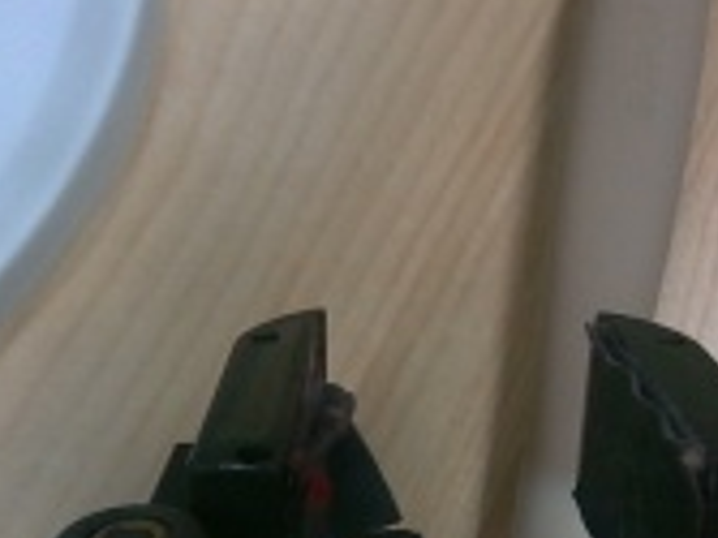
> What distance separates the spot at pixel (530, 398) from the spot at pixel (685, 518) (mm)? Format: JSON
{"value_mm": 94}
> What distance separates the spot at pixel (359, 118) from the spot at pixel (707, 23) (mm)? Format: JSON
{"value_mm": 70}
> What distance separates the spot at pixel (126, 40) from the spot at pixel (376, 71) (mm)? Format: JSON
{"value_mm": 47}
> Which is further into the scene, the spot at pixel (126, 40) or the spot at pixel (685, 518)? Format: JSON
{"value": "spot at pixel (126, 40)"}
